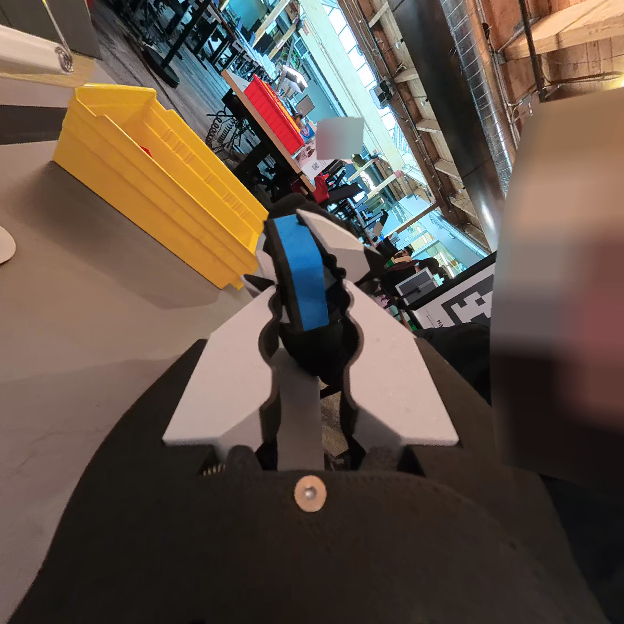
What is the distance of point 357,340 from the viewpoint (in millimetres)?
96

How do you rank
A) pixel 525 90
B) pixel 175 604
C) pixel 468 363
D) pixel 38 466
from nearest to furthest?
pixel 175 604
pixel 38 466
pixel 468 363
pixel 525 90

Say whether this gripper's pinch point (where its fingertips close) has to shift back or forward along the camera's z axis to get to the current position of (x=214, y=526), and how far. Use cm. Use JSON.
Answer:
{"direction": "back", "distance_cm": 10.7}

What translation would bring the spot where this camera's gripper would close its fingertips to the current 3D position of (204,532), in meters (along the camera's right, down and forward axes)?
(-0.018, 0.053, -0.107)

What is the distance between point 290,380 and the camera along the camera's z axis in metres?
0.481

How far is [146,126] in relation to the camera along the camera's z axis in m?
0.461

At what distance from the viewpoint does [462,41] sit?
2765 mm

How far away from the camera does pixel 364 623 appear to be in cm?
3.6

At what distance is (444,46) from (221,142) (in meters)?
2.962

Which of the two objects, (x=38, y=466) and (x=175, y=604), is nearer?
(x=175, y=604)

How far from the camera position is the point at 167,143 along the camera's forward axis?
482 millimetres

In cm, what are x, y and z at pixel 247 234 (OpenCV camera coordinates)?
(-14.6, -17.5, 58.7)

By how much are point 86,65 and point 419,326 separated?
31.50 inches

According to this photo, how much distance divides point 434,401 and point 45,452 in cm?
27.3

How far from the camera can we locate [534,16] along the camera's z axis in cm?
279.3

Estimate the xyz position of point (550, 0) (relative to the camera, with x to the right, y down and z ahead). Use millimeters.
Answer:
(2367, -3094, 2603)

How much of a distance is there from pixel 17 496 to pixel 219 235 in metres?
0.326

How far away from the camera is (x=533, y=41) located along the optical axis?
2566 mm

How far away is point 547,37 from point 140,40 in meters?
4.008

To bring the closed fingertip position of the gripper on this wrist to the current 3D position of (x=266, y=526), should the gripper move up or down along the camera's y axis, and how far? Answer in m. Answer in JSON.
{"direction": "down", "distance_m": 0.052}

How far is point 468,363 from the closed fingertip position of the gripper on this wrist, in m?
0.374

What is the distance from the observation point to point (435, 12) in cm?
298.7

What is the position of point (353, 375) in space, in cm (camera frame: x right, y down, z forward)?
(1.3, 1.9, 7.9)

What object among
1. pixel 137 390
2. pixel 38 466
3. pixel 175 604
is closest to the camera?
pixel 175 604

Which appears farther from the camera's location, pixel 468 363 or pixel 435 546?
pixel 468 363

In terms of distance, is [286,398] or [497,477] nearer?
[497,477]

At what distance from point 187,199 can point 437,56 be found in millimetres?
4468
